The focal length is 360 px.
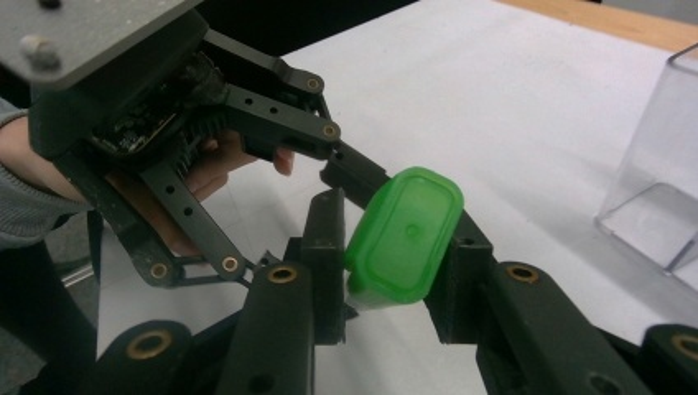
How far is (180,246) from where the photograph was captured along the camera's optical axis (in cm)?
13.7

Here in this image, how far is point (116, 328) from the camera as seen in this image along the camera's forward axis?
0.228 m

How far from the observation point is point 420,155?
284mm

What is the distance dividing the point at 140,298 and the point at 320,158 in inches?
6.93

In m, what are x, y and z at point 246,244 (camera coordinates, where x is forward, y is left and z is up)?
(0.255, 0.073, -0.034)

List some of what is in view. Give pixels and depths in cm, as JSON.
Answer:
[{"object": "bright green cap", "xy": [404, 236], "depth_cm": 7.5}]

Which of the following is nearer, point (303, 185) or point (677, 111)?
point (677, 111)

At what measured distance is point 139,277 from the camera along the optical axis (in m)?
0.253

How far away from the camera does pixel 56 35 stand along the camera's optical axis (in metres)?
0.093

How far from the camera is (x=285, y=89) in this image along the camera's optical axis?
6.14 inches

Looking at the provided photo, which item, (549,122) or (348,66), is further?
(348,66)

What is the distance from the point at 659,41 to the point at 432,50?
22.7cm

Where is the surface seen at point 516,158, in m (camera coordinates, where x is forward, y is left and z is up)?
(0.261, -0.122, 0.028)

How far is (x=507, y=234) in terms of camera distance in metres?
0.218

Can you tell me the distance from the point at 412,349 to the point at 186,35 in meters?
0.175

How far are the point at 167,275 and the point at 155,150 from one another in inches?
1.82

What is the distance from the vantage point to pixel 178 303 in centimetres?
23.1

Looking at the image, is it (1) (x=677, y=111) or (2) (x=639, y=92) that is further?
(2) (x=639, y=92)
